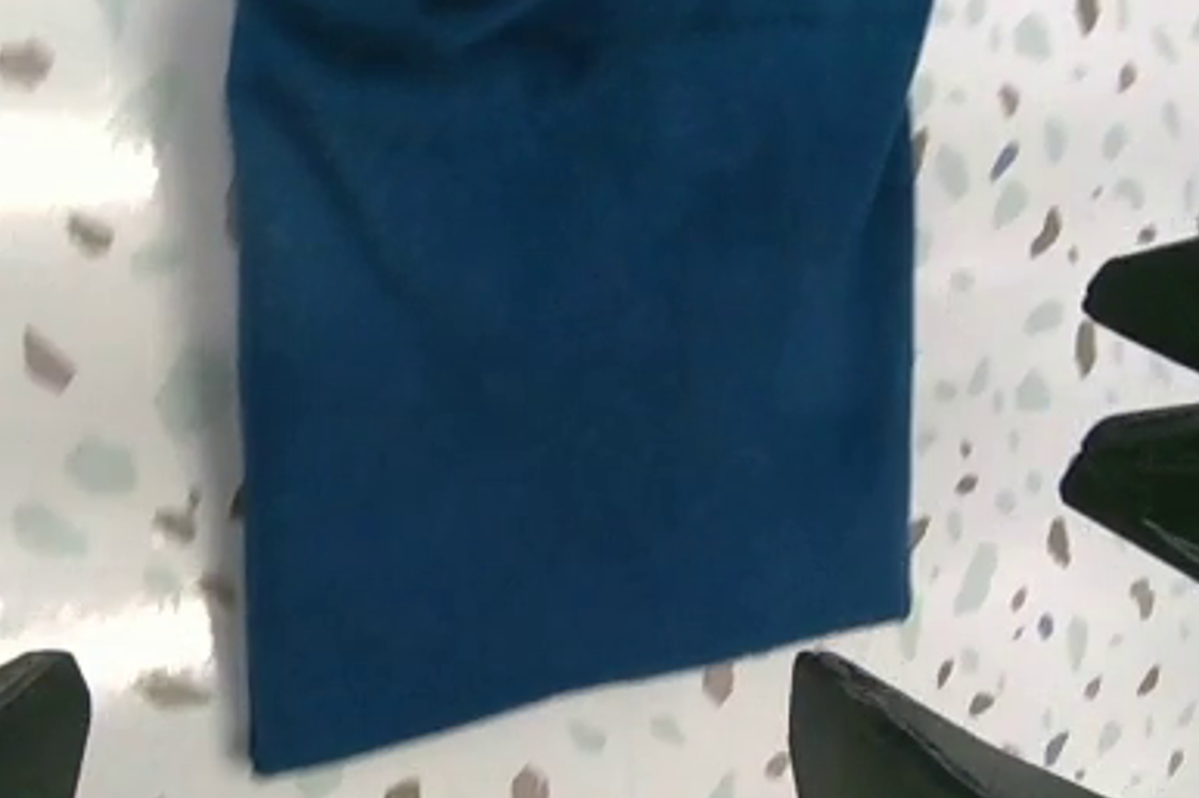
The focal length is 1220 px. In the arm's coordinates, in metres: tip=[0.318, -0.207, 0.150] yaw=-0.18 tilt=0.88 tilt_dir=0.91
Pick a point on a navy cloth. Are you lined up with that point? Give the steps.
Navy cloth: pixel (585, 7)
Spot straight below the gripper: (143, 537)
Offset right in the picture: about 0.101 m
Offset up in the picture: about 0.123 m
Picture right, in the arm's axes = (cos(yaw), sin(yaw)) = (cos(-0.18), sin(-0.18)) = (0.984, -0.179)
Picture up, in the arm's axes = (-sin(yaw), cos(yaw)) = (0.179, 0.984)
Move = offset right * picture right + offset up * picture up = 0.101 * (0.984, -0.179) + 0.123 * (0.179, 0.984) = (0.121, 0.103) m
Goal = tip + move = (0.318, -0.207) + (0.121, 0.103) = (0.439, -0.104) m
Length of the move = sqrt(0.121^2 + 0.103^2) = 0.159 m
Lined up (within 0.02 m)? 0.159 >= 0.02, so no
